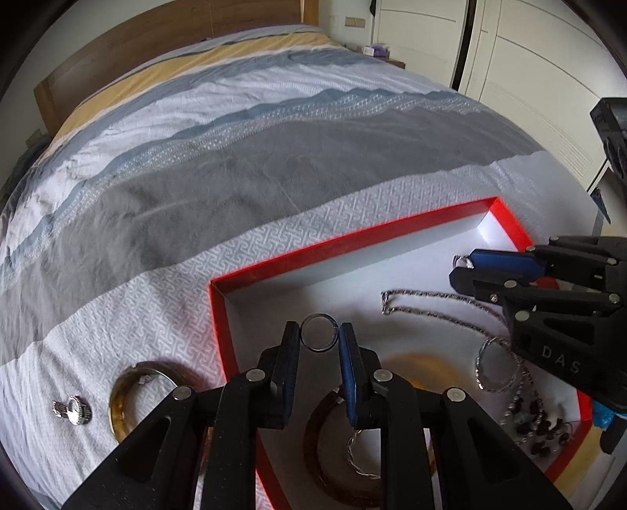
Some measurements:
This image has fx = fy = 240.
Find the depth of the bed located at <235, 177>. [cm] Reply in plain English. The distance between the lens and the bed located at <235, 177> is 20.4 cm.
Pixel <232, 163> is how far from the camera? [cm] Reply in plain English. Pixel <232, 163> sits 21.8 cm from the camera.
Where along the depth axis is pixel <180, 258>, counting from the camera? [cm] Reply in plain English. The distance between the lens and pixel <180, 258> is 15.6 cm.
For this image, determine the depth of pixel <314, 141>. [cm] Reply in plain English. From the viewpoint of this photo, pixel <314, 141> is 23.7 cm away.
